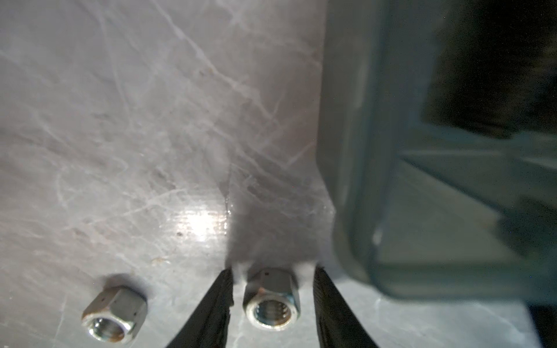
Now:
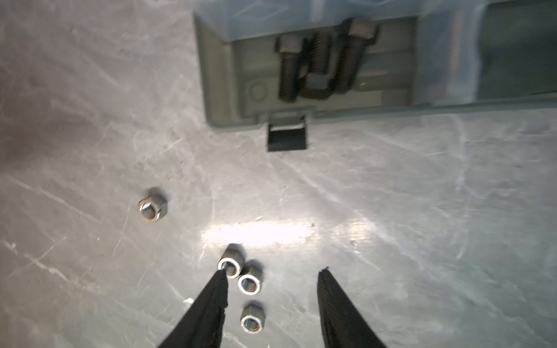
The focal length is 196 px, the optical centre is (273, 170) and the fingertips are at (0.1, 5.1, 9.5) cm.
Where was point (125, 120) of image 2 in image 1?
[26, 136]
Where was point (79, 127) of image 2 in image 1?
out of view
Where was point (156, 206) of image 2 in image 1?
[127, 322]
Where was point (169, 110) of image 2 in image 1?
[145, 121]
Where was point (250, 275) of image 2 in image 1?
out of view
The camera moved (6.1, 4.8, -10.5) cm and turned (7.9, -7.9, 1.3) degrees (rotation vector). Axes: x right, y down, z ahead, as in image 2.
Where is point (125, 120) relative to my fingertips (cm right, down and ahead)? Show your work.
Match in image 1: (26, 136)
Lens distortion: small
Without the rotation = (26, 136) rotated by (-7.9, 7.9, -1.3) degrees = (88, 171)
Disparity in y = 171 - 120 = 51 px
Pixels from centre = 171 - 170 = 1 px
Depth = (focal length * move down - pixels from centre * move ahead) / disparity = (196 * 4.8 - 1 * (-10.5)) / 51 = (940.8 - (-10.5)) / 51 = 951.3 / 51 = 18.7 cm
Right of the camera ≈ -14.2 cm
Down from the camera ≈ -4.5 cm
Offset = (right, down, depth) - fingertips = (-14.2, -4.5, 18.7) - (0.1, 5.1, 9.5) = (-14.3, -9.6, 9.2) cm
Between the fingers? no
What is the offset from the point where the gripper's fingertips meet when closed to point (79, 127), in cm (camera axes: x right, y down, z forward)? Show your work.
Match in image 1: out of view, so can't triangulate
Depth ≈ 20.6 cm
Right of the camera ≈ -20.5 cm
Down from the camera ≈ -4.2 cm
Offset = (right, down, depth) - fingertips = (-20.5, -4.2, 20.6) - (0.1, 5.1, 9.5) = (-20.6, -9.3, 11.1) cm
Between the fingers? no
